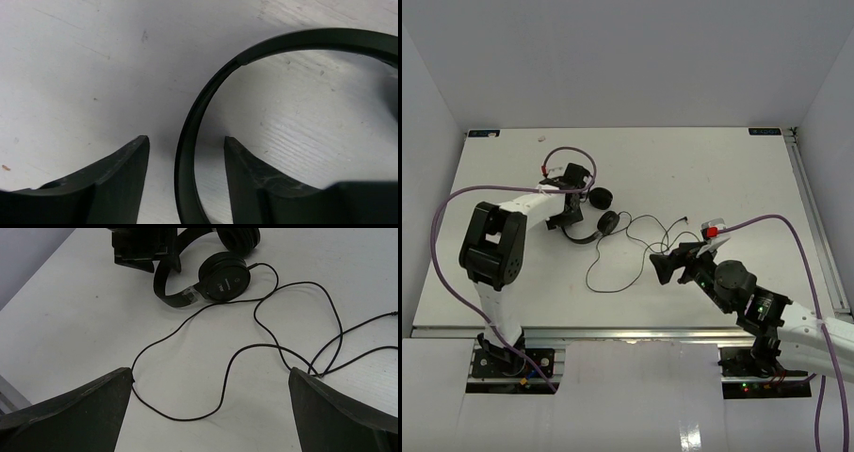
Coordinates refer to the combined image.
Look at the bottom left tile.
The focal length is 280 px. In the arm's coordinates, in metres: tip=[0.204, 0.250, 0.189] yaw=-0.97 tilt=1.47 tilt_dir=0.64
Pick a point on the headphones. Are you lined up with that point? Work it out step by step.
Headphones: at (222, 277)
Spot straight below the gripper: (270, 445)
Error right in the picture: about -0.033 m
Error up in the picture: about 0.200 m
Picture right, in the arm's axes = (cos(yaw), sin(yaw)) = (cos(-0.97), sin(-0.97)) = (0.565, -0.825)
Picture up, in the arm's axes = (-sin(yaw), cos(yaw)) = (0.825, 0.565)
Move = error right * picture right + error up * picture up = -0.033 * (0.565, -0.825) + 0.200 * (0.825, 0.565) = (0.146, 0.140) m
Goal = tip + move = (0.204, 0.250) + (0.146, 0.140) = (0.350, 0.390) m
Length of the move = sqrt(0.146^2 + 0.140^2) = 0.202 m
Lined up (within 0.02 m)? 0.202 >= 0.02, so no
